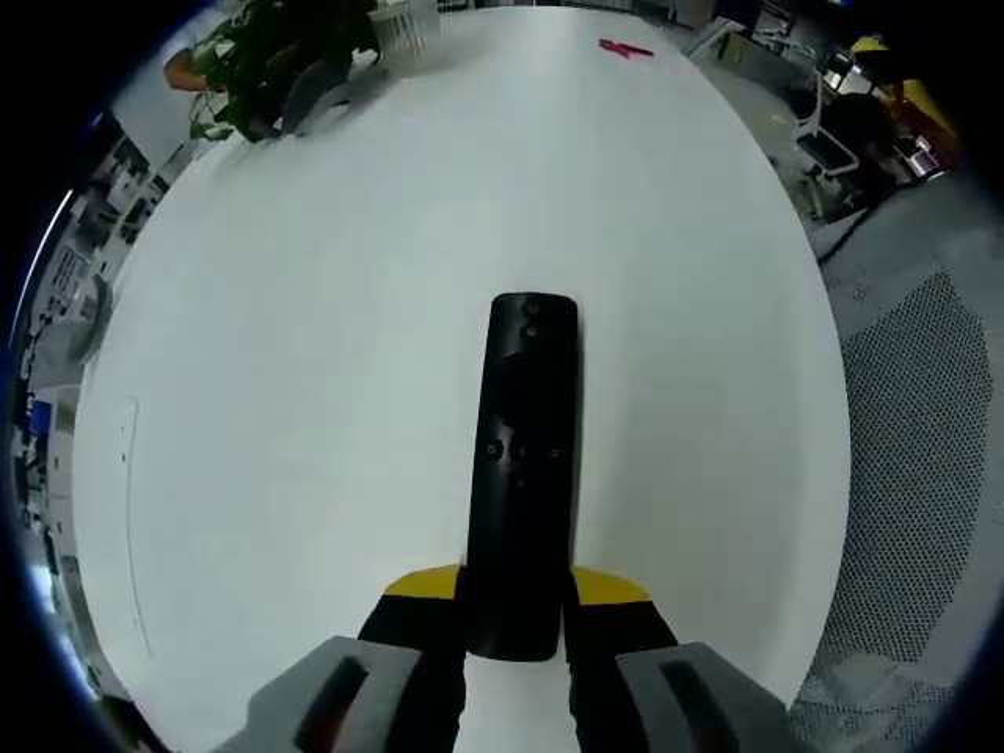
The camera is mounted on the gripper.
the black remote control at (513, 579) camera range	10 centimeters
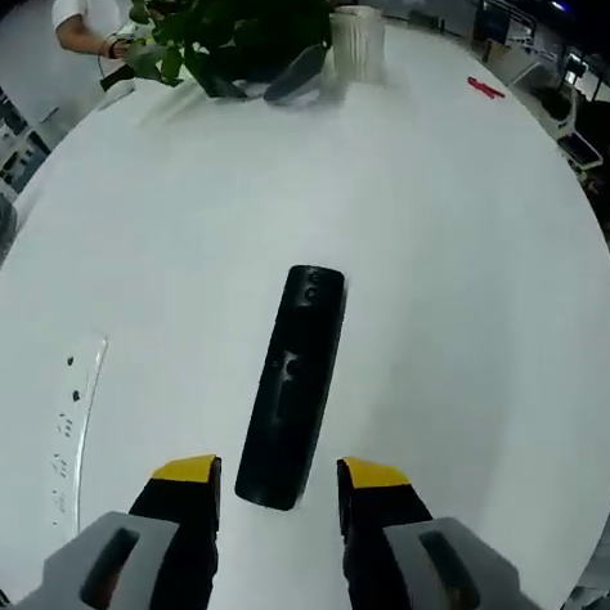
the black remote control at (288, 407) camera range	15 centimeters
